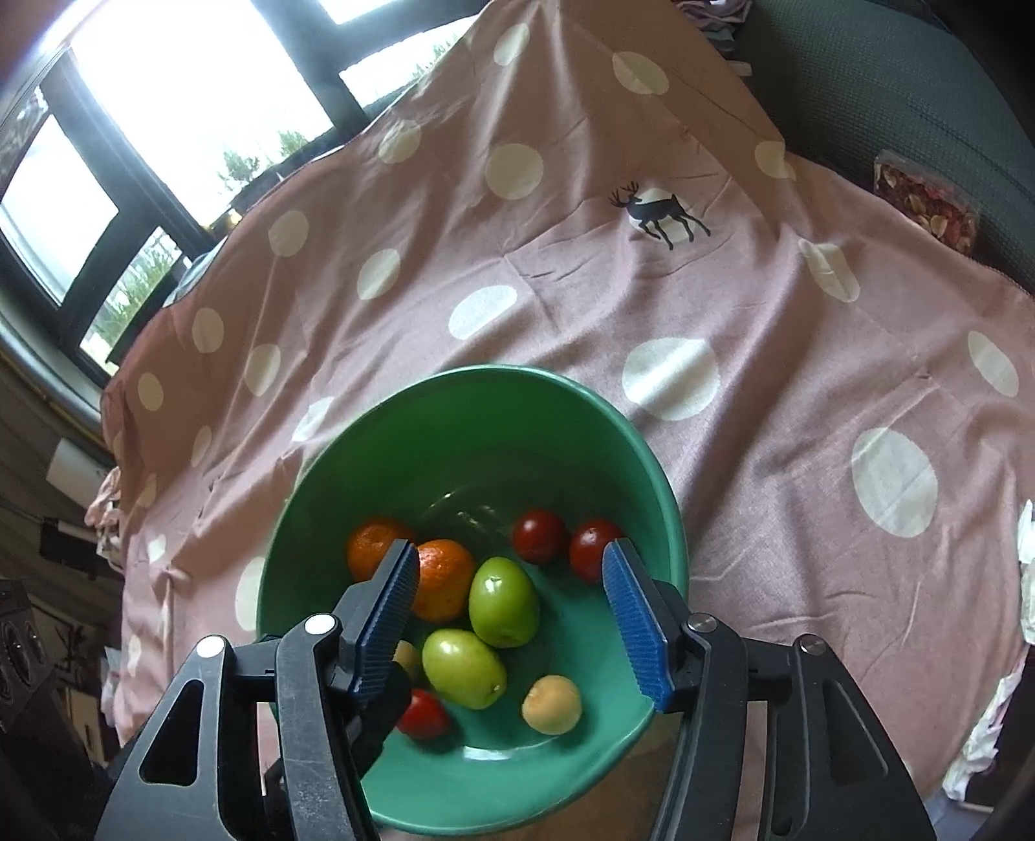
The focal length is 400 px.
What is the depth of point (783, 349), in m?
0.210
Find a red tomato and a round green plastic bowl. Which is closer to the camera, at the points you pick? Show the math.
Red tomato: pixel (594, 535), depth ≈ 17.7 cm
Round green plastic bowl: pixel (469, 447), depth ≈ 22.1 cm
Depths: 17.7 < 22.1
Closer: red tomato
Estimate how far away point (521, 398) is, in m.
0.183
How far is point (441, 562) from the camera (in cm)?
18.5
